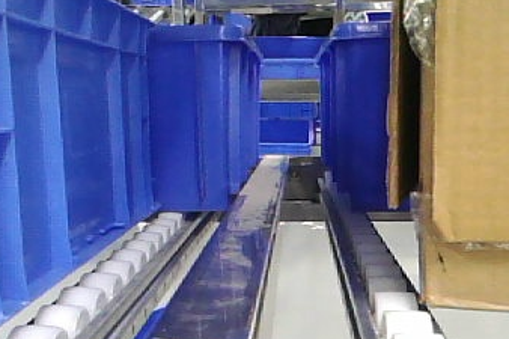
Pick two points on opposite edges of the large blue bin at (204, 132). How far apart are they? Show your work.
Actual span ~ 16.6 cm
Edge pixels: (204, 26), (204, 208)
Span in pixels = 208 - 26 = 182 px
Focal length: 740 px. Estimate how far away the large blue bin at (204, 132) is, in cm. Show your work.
Depth = focal length * actual span / span in pixels = 740 * 16.6 / 182 = 67.5 cm
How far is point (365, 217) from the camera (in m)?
0.658
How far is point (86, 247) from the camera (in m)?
0.450
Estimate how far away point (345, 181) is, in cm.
71.4
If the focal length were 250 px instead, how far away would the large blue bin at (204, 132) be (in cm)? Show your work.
Depth = focal length * actual span / span in pixels = 250 * 16.6 / 182 = 22.8 cm
